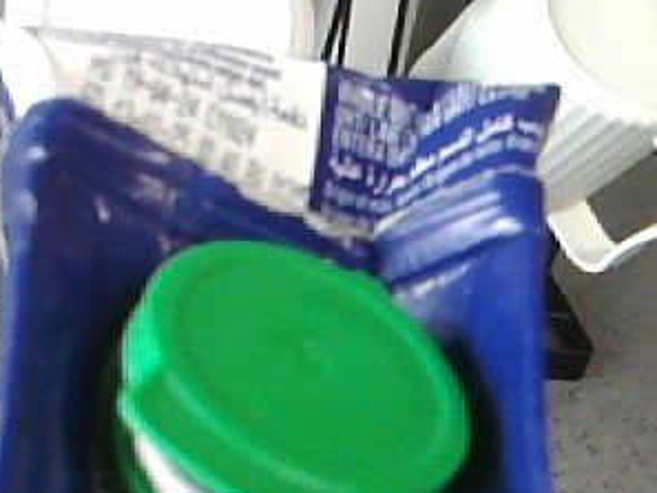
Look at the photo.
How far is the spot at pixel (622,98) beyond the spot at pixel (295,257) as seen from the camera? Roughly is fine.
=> about 0.23 meters
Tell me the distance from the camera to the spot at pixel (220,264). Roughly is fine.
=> about 0.10 meters
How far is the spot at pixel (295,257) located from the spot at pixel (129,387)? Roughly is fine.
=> about 0.02 meters
